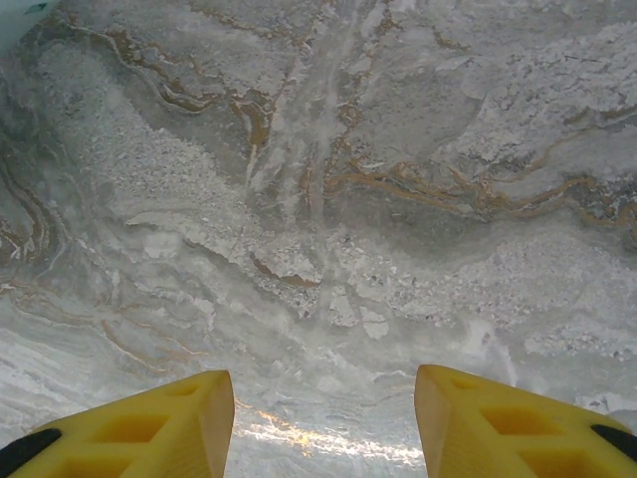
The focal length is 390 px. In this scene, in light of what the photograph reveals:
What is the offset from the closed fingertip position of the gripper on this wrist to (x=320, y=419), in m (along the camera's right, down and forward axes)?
(0.000, 0.054, 0.099)

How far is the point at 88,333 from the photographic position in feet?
0.758

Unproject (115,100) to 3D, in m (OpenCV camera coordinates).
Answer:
(-0.121, -0.082, 0.228)

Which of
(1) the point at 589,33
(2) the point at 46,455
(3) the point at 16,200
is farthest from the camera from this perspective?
(3) the point at 16,200

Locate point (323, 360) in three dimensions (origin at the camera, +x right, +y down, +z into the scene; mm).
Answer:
(2, 60, 193)

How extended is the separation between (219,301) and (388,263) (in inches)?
3.63

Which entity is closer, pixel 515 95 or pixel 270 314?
pixel 515 95

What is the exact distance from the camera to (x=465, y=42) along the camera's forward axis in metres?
0.177

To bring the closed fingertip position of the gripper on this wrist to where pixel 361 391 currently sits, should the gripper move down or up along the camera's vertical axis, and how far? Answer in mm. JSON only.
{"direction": "down", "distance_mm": 38}

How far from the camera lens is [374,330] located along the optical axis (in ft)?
0.612

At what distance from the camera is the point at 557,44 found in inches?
6.59

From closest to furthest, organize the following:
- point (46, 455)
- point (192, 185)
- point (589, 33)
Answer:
1. point (46, 455)
2. point (589, 33)
3. point (192, 185)

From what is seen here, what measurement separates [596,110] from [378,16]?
0.107 m

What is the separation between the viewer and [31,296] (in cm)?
24.3

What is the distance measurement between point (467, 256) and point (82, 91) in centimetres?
24.1

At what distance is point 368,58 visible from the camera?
0.189 meters

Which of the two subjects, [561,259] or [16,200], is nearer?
[561,259]

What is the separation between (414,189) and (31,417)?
0.880 feet

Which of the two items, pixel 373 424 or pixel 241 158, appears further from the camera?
pixel 241 158

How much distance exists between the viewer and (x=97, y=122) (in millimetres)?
231

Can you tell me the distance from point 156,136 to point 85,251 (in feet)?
0.271

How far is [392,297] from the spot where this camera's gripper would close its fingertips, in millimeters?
98

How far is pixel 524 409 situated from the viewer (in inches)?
2.78

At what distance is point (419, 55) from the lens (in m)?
0.183

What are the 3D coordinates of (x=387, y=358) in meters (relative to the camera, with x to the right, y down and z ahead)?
(0.032, 0.057, 0.185)

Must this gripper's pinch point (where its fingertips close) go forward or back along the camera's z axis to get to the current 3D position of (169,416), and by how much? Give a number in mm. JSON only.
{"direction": "back", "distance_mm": 24}

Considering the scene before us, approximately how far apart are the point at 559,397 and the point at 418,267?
8.1 cm
